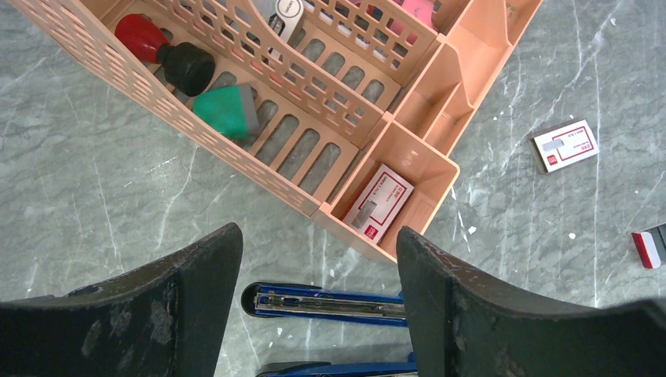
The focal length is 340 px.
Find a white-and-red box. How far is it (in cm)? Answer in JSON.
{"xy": [387, 192], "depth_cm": 30.9}
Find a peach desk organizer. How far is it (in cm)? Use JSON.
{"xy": [477, 31], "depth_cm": 32.9}
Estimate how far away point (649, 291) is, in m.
0.35
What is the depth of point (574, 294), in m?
0.34
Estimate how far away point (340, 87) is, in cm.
24.4
